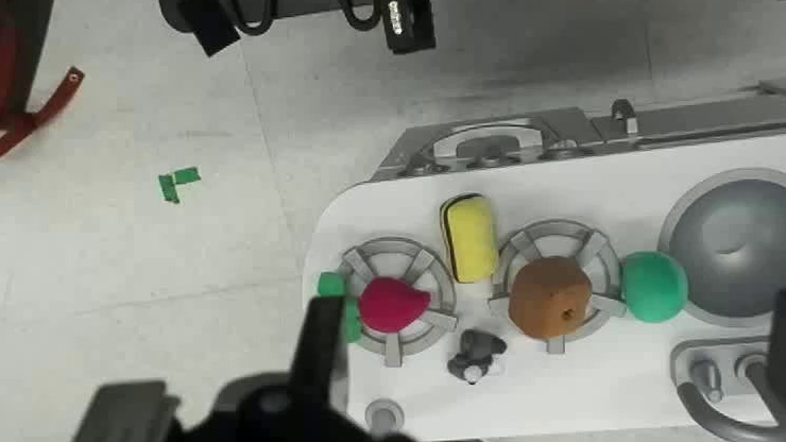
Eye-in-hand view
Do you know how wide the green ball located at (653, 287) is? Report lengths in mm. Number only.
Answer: 68
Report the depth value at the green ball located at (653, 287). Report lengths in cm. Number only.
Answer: 74.7
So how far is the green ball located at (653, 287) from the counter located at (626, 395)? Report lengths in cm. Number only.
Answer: 16.1
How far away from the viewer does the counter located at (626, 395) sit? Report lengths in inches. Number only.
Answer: 33.5
